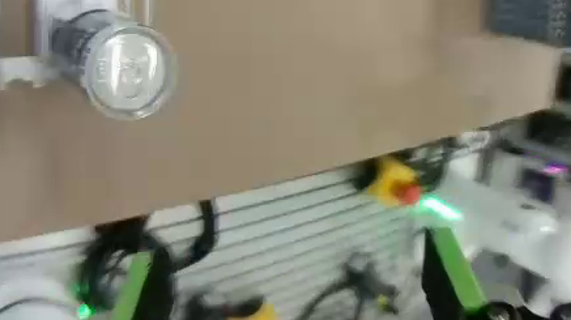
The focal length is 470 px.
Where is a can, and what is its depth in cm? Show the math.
Location: (114, 56)
Endpoints: (84, 89), (146, 27)
Span in the image = √((146 − 84)² + (89 − 27)²) = 88 px
True span ≈ 4.9 cm
Distance = focal length × true span ÷ span in the image = 470 × 4.9 ÷ 88 = 26.2 cm
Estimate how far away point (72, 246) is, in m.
0.54
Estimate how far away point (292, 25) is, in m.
0.49
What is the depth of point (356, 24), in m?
0.54
